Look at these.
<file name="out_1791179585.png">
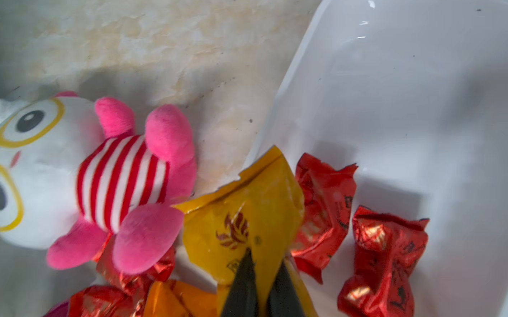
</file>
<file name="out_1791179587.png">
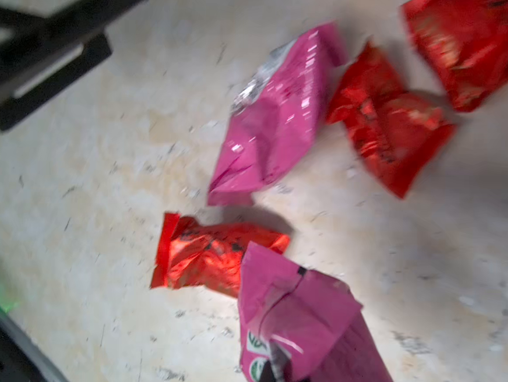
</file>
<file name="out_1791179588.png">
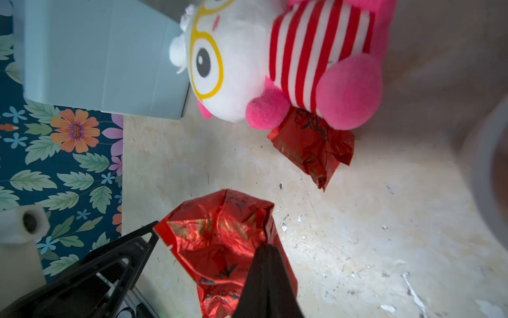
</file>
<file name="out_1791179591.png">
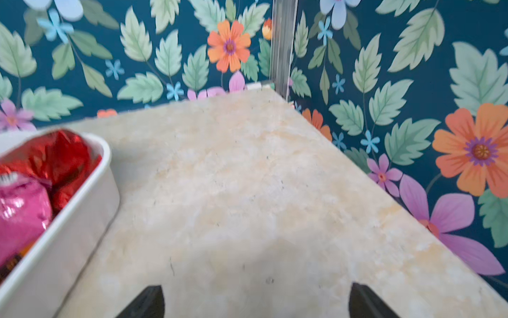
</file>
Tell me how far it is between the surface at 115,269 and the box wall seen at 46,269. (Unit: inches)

2.2 in

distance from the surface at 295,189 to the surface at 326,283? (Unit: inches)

4.2 in

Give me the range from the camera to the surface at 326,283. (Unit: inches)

8.1 in

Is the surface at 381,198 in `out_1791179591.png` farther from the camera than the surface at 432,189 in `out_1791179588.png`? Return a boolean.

true

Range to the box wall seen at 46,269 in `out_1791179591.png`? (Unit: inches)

6.1 in

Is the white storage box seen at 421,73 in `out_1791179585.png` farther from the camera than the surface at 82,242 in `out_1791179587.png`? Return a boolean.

false

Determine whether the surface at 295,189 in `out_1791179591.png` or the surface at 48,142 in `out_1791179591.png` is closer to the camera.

the surface at 48,142 in `out_1791179591.png`

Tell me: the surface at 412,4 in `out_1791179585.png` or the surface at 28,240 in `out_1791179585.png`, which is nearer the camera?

the surface at 412,4 in `out_1791179585.png`

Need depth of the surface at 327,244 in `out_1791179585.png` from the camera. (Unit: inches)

6.8 in

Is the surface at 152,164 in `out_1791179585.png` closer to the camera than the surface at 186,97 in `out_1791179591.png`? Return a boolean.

true

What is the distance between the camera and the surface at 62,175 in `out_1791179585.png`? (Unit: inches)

6.9 in

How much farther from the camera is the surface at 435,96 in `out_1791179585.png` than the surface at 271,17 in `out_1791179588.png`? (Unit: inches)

3.5 in

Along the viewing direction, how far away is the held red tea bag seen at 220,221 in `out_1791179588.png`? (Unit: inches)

4.0 in

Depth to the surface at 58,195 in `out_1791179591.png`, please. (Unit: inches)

7.7 in

